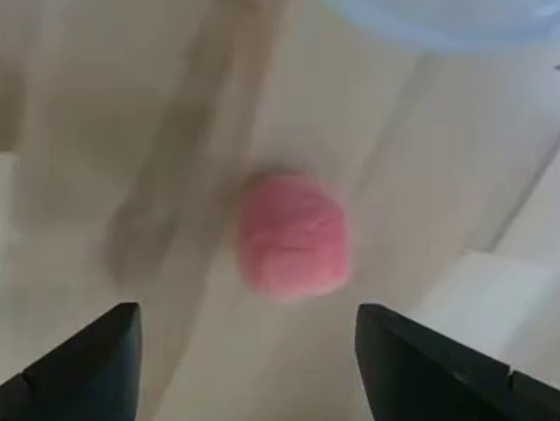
Q1. Looking at the small pink ball, how wide is it? (Unit: inches)
A1. 1.2 inches

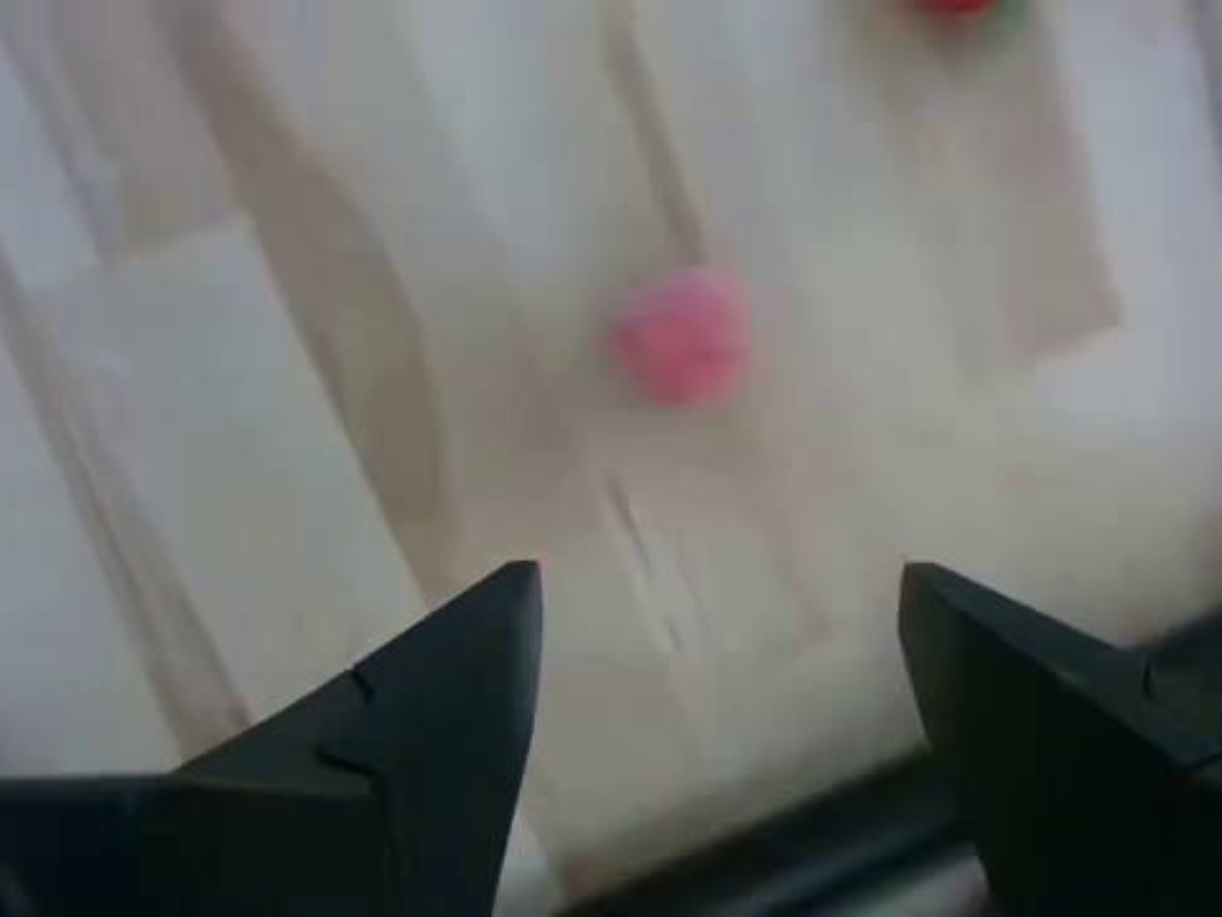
Q2. Looking at the pink ball, how wide is it? (Unit: inches)
A2. 1.2 inches

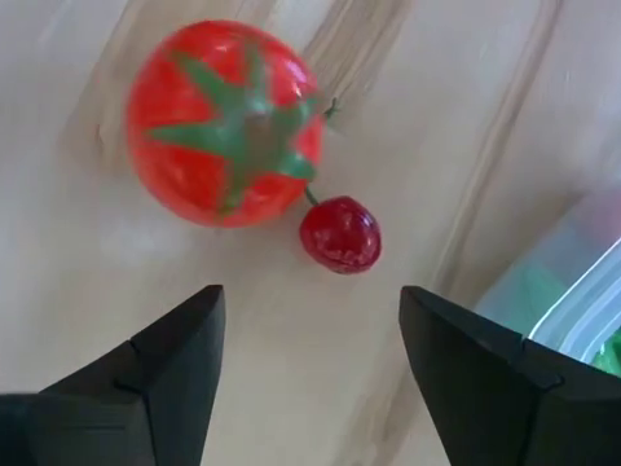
Q3. Looking at the red tomato, how wide is it? (Unit: inches)
A3. 2.0 inches

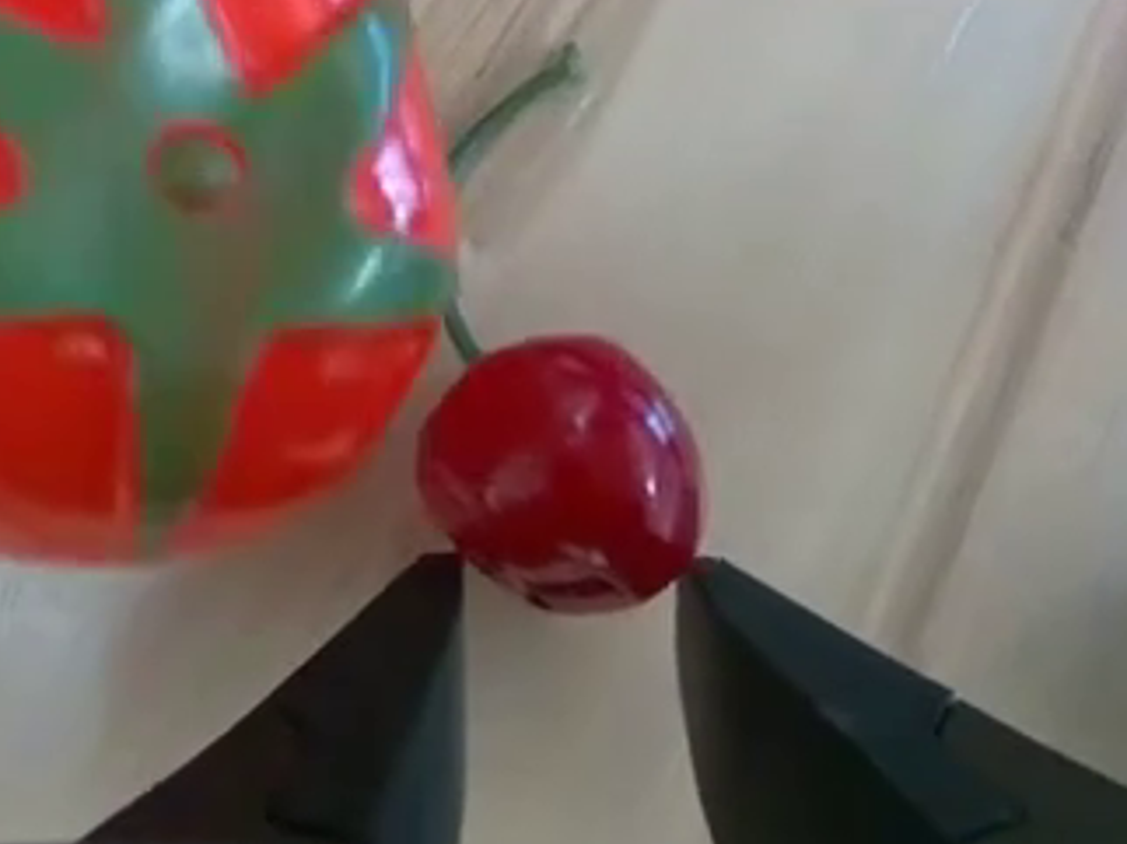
Q4. Looking at the small red cherry, how wide is it? (Unit: inches)
A4. 1.0 inches

